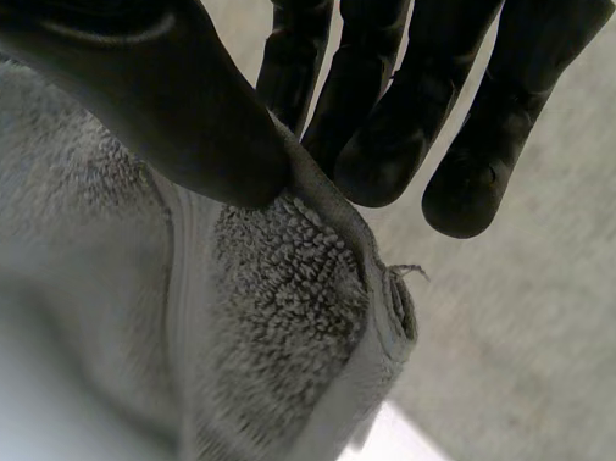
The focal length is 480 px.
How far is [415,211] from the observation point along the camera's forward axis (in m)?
0.697

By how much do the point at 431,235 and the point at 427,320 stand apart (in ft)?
0.399

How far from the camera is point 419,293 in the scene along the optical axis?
69.6cm

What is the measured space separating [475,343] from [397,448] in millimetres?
177

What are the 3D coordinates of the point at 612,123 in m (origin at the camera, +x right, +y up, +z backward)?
(0.373, 0.130, -0.584)

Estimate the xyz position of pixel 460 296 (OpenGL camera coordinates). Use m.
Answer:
(0.213, -0.093, -0.668)

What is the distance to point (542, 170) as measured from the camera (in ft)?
2.036

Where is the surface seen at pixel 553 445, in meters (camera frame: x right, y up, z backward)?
(0.320, -0.281, -0.614)

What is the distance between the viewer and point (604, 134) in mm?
588

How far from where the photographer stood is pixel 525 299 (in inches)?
24.79

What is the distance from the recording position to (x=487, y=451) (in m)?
0.651

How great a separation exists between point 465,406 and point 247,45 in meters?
0.671

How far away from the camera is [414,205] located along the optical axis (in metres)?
0.698

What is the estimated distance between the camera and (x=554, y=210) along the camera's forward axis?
614mm

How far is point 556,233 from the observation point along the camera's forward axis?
0.612 meters

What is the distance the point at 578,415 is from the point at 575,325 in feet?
0.379

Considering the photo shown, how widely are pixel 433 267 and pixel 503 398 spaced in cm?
19.8

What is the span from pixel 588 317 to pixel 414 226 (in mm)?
251
